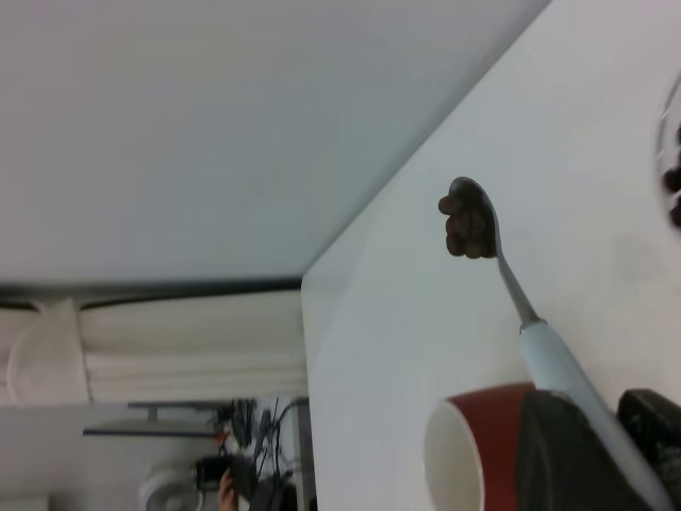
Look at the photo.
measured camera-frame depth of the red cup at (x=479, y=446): 345 millimeters
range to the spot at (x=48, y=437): 1999 millimeters
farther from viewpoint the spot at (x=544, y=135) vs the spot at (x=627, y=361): the spot at (x=544, y=135)
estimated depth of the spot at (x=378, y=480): 725 millimeters
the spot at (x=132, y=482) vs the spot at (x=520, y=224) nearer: the spot at (x=520, y=224)
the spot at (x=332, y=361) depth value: 876 millimeters
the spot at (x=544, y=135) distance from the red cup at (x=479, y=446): 210 millimeters
